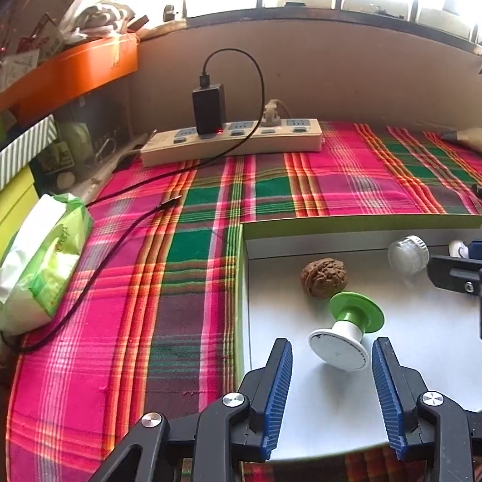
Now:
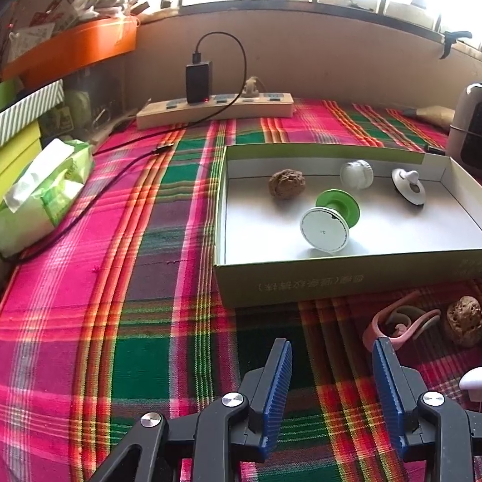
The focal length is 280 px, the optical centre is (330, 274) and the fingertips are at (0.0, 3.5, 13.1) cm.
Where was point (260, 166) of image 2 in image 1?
[289, 245]
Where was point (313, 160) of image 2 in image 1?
[354, 235]
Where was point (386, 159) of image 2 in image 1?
[441, 226]
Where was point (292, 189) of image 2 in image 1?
[331, 291]
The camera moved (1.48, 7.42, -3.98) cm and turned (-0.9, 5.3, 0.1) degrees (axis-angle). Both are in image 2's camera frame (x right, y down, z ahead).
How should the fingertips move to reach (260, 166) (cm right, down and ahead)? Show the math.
Same point in image 1: (289, 245)
Lens distortion: too large to triangulate
Depth by eye: about 23.6 cm
Right of the camera: about -6.4 cm
Down from the camera: about -9.9 cm
Offset = (right, down, depth) - fingertips = (-6.4, -9.9, 23.6) - (0.0, 3.5, 13.1) = (-6.4, -13.4, 10.5) cm
If I closed now, would that point be between the fingertips? no
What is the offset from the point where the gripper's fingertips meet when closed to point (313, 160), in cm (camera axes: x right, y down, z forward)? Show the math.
Same point in image 1: (354, 235)
Lens distortion: too large to triangulate
Depth by eye: about 24.6 cm
Right of the camera: about -1.6 cm
Down from the camera: about -10.7 cm
Offset = (right, down, depth) - fingertips = (-1.6, -10.7, 24.6) - (0.0, 3.5, 13.1) = (-1.6, -14.2, 11.5) cm
If I closed now, would that point be between the fingertips? no
